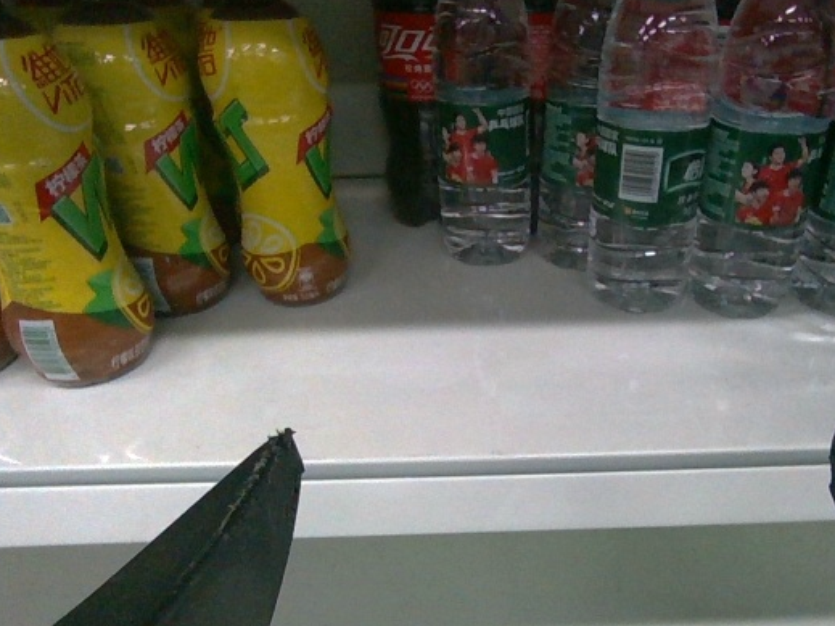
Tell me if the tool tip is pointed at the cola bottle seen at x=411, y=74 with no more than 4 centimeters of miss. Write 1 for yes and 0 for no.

0

